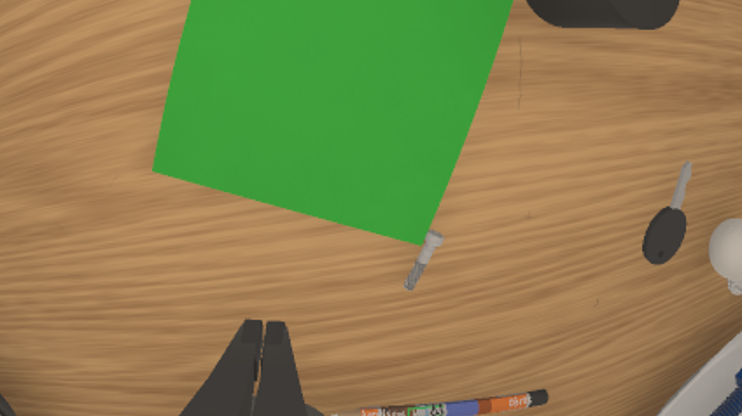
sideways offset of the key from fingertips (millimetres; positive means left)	-166
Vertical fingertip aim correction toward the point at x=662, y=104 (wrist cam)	up
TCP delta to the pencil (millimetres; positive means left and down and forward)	-71, 61, 18
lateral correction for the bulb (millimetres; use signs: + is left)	-204
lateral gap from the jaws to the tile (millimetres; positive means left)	-19
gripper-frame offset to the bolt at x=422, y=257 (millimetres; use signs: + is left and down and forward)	-50, -15, 19
